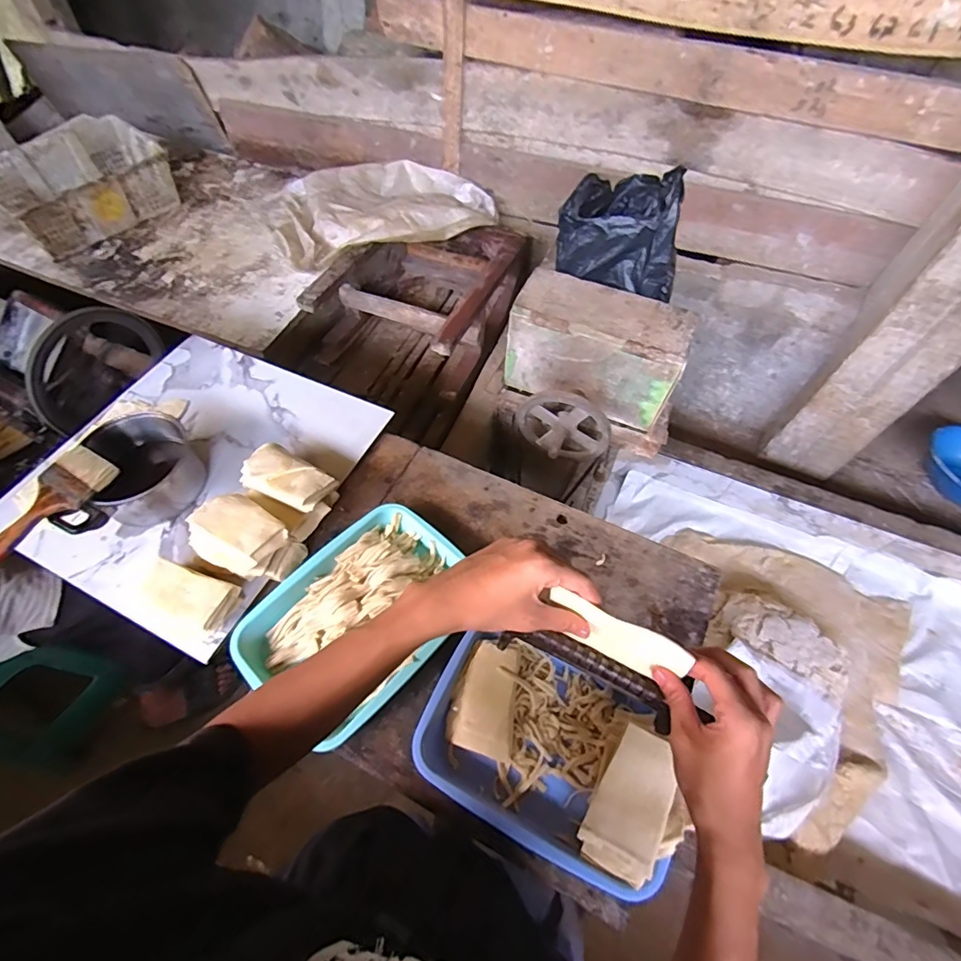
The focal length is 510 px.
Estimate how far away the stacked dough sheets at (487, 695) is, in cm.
65.4
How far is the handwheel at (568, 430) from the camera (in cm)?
108.0
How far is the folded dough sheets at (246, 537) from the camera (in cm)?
73.3
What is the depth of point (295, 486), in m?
0.754
